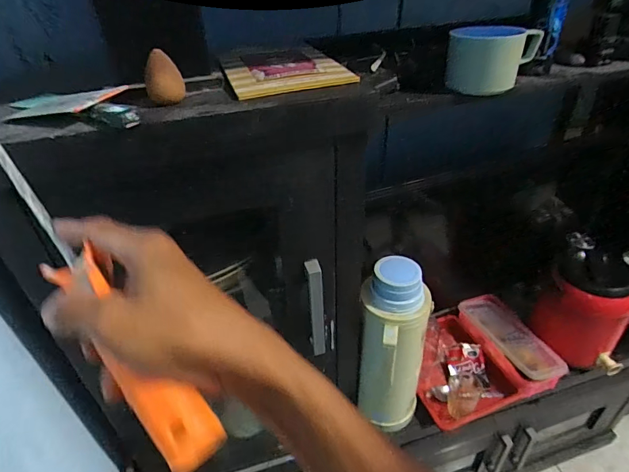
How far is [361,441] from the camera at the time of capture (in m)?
0.201

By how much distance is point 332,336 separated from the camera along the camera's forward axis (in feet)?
2.262

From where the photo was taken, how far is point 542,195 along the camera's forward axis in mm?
1141

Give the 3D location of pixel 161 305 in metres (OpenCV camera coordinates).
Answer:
(-0.073, 0.033, 0.189)

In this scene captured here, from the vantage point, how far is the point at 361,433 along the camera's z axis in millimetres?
203

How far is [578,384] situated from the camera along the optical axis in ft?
3.458

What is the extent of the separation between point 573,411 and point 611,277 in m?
0.512

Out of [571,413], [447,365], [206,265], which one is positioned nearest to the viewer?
[206,265]

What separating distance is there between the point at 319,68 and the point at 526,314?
95.8 centimetres

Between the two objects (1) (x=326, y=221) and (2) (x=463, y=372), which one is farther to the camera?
(2) (x=463, y=372)

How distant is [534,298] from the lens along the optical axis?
107.2 centimetres

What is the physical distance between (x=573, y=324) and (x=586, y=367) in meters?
0.130

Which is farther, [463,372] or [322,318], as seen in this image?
[463,372]

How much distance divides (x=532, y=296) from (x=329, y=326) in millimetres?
715

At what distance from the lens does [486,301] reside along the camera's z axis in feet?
3.461

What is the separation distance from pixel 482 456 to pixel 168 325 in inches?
47.88

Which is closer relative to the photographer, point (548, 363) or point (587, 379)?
point (548, 363)

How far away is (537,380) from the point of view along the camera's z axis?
84.2cm

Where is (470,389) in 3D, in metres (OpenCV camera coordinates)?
(0.336, 0.333, 0.853)

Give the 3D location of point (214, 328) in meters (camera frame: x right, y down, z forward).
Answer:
(-0.049, 0.045, 0.191)

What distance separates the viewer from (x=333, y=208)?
53.8 cm

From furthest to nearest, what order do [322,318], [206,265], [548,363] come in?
[548,363]
[322,318]
[206,265]

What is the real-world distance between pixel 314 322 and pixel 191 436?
0.441 meters
